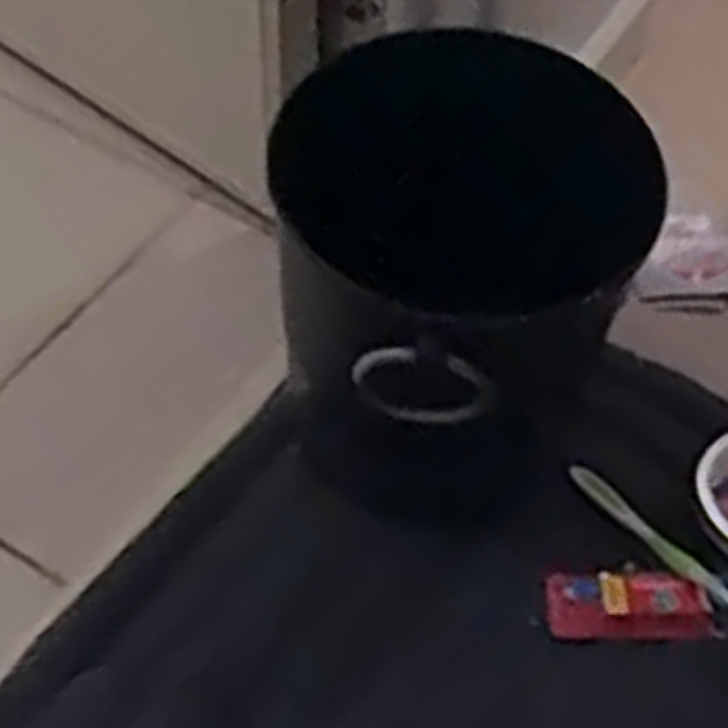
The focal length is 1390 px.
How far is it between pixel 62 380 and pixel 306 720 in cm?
33.0

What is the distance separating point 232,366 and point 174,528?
0.623 feet

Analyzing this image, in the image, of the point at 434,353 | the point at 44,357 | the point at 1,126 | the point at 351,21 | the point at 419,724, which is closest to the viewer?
the point at 434,353

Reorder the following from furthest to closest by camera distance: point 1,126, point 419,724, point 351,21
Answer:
1. point 1,126
2. point 351,21
3. point 419,724

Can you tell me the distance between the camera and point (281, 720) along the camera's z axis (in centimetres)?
80.8

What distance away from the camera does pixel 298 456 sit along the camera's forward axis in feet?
2.909

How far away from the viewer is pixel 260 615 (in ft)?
2.745

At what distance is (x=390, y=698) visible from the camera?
81.7 centimetres

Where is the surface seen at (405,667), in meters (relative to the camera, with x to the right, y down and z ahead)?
(0.025, 0.177, 0.827)

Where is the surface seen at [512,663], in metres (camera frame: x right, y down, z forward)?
(0.088, 0.175, 0.826)

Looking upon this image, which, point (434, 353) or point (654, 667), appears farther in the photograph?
point (654, 667)

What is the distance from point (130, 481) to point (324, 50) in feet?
1.074

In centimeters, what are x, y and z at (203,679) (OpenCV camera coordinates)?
(-9.1, 18.0, 81.6)

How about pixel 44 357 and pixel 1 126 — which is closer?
pixel 44 357

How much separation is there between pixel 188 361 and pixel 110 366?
0.183ft

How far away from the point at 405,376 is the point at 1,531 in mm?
383

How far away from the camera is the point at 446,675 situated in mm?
823

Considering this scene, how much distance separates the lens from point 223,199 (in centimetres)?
107.9

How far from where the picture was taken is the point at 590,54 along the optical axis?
1.061 metres

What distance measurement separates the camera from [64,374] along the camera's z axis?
1.009 meters

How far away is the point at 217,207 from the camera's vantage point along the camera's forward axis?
1.079 meters

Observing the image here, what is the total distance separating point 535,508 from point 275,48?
335mm

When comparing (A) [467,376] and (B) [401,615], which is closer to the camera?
(A) [467,376]
